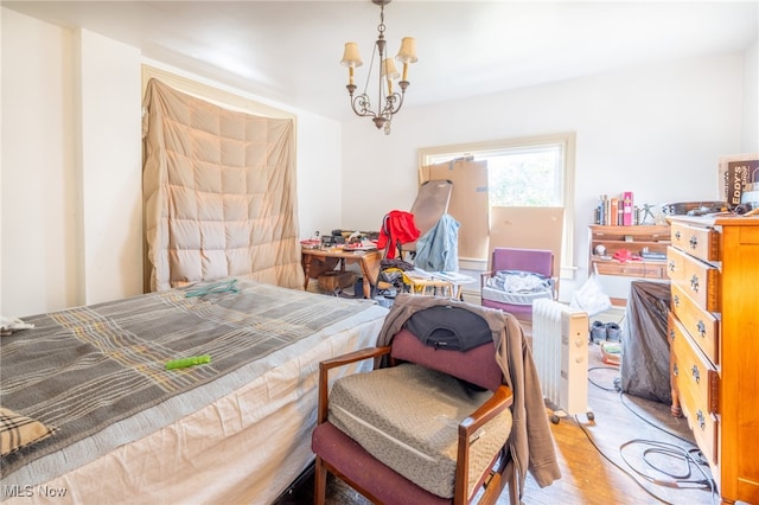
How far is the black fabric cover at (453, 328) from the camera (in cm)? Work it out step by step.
Opposite edges: (403, 325), (493, 338)
Real size ≈ 34.7 cm
Apparent size = √((493 − 403)² + (338 − 325)²) = 91 px
Focal length ≈ 330 px
Distance = focal length × real size / apparent size = 330 × 34.7 / 91 = 125.8 cm
